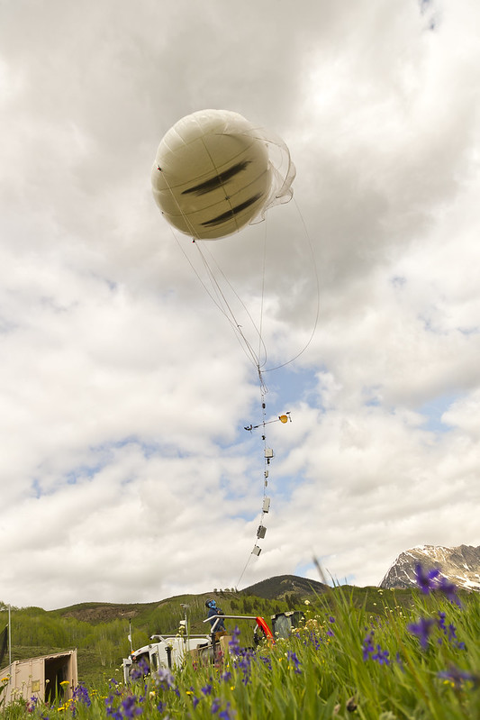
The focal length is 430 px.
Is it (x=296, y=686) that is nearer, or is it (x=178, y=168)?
(x=296, y=686)

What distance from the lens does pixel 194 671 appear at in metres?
4.31

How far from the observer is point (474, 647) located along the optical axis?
2502 mm

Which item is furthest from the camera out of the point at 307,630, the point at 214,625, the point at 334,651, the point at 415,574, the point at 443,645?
the point at 214,625

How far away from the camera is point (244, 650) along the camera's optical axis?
438 centimetres

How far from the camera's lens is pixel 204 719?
8.43ft

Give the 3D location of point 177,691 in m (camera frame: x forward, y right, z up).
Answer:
(3.86, -0.56, -2.96)

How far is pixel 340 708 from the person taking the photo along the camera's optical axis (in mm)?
2553

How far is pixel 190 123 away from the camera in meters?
12.7

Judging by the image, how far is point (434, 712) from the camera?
176 cm

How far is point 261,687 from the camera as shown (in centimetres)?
286

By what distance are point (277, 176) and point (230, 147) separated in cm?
259

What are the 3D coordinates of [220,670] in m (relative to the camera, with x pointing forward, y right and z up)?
(4.57, -0.21, -3.29)

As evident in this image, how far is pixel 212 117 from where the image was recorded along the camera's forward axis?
41.6 ft

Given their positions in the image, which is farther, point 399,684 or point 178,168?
point 178,168

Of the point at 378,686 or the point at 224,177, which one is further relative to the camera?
the point at 224,177

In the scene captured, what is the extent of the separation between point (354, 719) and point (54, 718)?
4.38 meters

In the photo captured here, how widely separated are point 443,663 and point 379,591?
3.64 metres

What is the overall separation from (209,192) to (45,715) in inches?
488

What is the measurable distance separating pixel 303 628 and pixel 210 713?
4.11 meters

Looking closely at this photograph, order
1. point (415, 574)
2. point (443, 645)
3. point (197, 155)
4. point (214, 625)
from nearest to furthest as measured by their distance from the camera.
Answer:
point (415, 574) < point (443, 645) < point (214, 625) < point (197, 155)

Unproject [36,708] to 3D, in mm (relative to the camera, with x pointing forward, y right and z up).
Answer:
(5305, -2502, -4284)

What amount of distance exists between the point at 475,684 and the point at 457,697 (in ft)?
2.56
